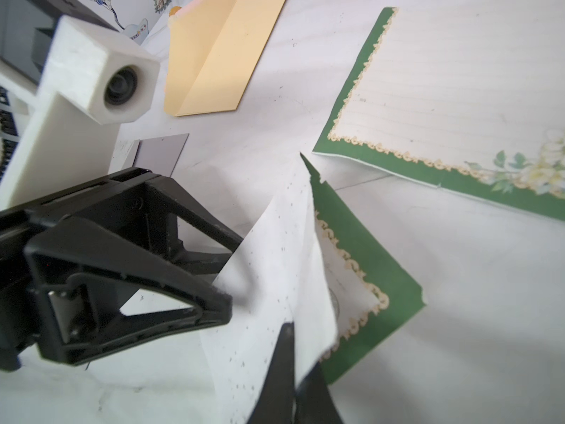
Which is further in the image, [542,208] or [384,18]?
[384,18]

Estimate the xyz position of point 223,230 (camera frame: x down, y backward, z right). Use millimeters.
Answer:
(10, -144, -35)

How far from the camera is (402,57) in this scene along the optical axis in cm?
15.9

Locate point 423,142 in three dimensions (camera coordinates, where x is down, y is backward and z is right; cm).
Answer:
(-3.7, -12.9, 8.0)

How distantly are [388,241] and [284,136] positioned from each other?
4.39 inches

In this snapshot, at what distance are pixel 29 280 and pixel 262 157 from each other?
0.143 metres

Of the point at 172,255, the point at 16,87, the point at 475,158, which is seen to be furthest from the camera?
the point at 172,255

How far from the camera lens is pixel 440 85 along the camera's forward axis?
0.448ft

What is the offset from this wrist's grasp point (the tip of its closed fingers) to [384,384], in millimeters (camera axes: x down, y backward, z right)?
(21, -4, 38)

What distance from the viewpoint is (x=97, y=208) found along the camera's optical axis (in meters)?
0.117

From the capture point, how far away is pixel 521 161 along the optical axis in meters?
0.103

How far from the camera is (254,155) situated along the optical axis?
7.84 inches

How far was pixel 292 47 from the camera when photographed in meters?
0.233

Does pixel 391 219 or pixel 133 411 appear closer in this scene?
pixel 391 219

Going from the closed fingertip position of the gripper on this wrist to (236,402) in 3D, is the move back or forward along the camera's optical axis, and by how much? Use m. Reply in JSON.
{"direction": "forward", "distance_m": 0.025}

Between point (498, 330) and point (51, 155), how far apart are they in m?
0.197

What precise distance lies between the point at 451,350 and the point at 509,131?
100 millimetres

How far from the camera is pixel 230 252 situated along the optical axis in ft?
0.573

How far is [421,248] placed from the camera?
0.112 m

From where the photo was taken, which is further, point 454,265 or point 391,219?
point 391,219

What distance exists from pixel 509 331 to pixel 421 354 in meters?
0.033

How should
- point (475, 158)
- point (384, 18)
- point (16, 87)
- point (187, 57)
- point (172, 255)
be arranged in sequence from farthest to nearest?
point (187, 57)
point (384, 18)
point (172, 255)
point (475, 158)
point (16, 87)

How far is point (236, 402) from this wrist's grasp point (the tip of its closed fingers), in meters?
0.055

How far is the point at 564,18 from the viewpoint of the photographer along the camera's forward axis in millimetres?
115

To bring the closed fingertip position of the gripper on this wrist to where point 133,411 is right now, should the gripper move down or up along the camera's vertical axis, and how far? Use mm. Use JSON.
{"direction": "down", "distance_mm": 74}

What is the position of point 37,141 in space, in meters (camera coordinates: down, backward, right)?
(-0.027, -0.099, -0.098)

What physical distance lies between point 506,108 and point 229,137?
0.202 m
